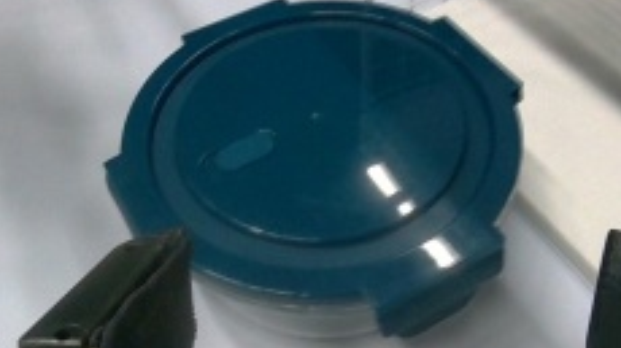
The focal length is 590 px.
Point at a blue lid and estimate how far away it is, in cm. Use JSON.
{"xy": [319, 147], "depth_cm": 20.8}
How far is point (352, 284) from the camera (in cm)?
17.9
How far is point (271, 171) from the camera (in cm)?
20.3
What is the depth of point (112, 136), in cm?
31.0
